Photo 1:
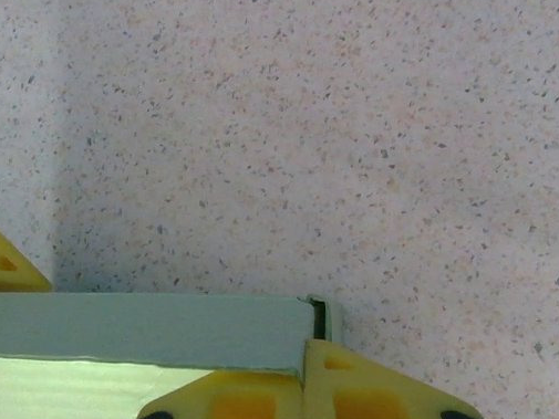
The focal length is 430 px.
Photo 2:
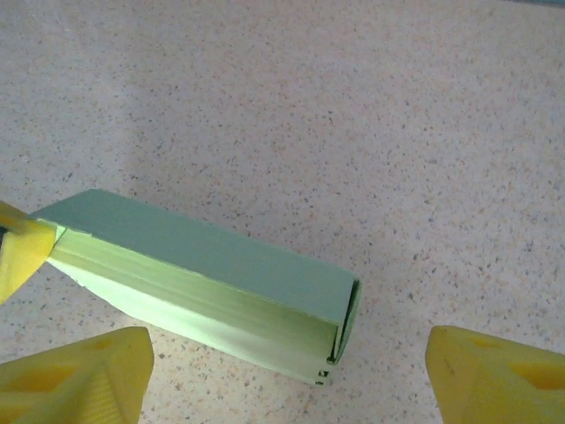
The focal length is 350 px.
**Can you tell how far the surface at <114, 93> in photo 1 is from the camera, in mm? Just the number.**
260

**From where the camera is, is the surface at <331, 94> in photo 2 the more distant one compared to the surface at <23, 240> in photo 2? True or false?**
True.

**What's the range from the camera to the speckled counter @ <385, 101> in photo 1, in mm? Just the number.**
223

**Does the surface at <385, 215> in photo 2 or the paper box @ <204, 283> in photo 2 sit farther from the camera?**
surface at <385, 215> in photo 2

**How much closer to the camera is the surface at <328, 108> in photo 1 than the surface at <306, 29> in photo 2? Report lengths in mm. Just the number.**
186

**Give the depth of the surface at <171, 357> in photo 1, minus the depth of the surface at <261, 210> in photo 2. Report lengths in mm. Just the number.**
-204

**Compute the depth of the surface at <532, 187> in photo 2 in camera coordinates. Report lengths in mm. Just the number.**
291

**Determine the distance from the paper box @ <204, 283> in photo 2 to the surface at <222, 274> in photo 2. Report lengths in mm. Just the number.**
8

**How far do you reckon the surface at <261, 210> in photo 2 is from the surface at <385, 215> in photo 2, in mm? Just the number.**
103

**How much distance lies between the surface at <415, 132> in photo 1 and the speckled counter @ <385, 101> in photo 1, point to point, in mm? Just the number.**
23

